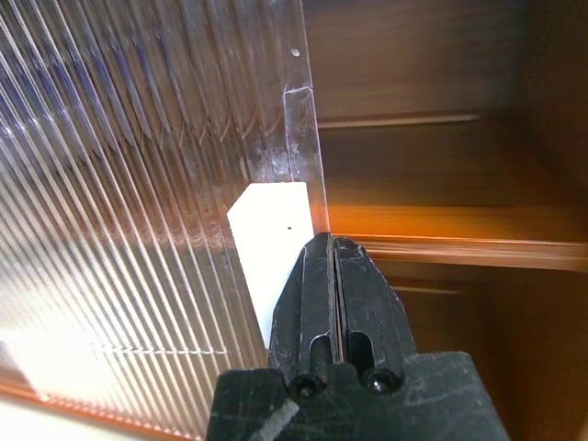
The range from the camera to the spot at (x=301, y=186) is 124 mm.
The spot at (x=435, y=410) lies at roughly 61 mm from the camera.
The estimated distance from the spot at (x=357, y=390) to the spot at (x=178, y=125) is 126 mm.
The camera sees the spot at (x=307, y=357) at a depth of 71 mm.
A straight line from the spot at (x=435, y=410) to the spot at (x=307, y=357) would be 24 mm long.
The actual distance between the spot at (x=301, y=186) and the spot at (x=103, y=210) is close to 148 mm.
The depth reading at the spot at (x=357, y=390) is 65 mm.
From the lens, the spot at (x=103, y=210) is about 216 mm away.
